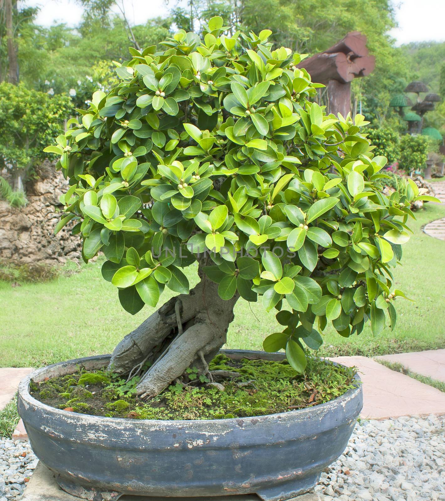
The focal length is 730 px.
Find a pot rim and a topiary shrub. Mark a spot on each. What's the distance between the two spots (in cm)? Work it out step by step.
Pot rim: pixel (123, 422), depth ≈ 97.8 cm
Topiary shrub: pixel (228, 203), depth ≈ 102.2 cm
Offset across the image ≈ 33.0 cm
Depth offset = 102.2 − 97.8 = 4.4 cm
Straight-line distance = √(offset across the image² + depth offset²) = √(33.0² + 4.4²) = 33.3 cm
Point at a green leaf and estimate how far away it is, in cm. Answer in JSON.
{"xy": [295, 356], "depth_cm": 110.3}
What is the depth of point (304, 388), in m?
1.12
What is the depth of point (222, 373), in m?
1.22
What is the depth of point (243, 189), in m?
1.01
